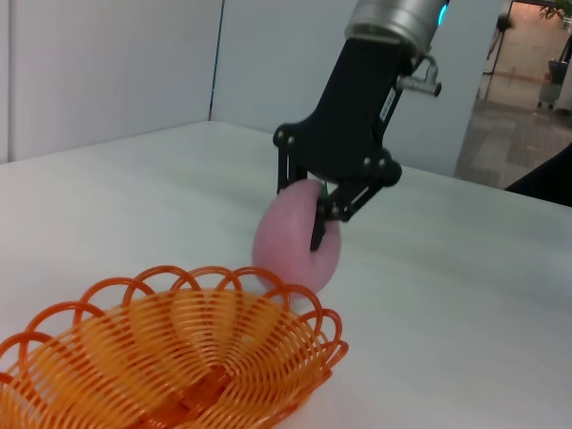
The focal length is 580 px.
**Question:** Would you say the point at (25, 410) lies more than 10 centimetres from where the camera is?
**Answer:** yes

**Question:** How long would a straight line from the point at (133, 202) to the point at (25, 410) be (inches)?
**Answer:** 11

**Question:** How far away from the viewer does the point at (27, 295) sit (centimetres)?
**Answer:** 34

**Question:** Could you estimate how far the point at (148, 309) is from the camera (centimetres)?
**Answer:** 30

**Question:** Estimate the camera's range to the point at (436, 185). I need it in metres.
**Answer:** 0.73

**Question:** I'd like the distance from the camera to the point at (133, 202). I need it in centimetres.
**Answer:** 51

